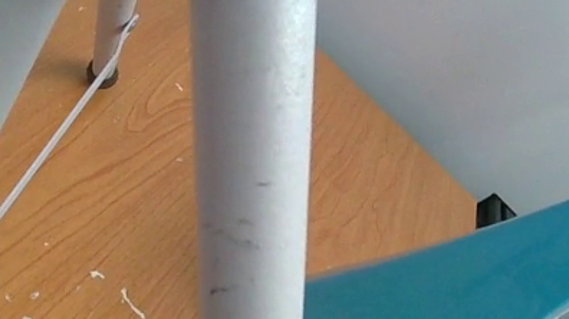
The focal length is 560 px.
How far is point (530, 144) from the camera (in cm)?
63.3
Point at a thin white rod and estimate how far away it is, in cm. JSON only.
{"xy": [255, 7], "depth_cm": 5.3}
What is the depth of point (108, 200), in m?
0.32
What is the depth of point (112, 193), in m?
0.33
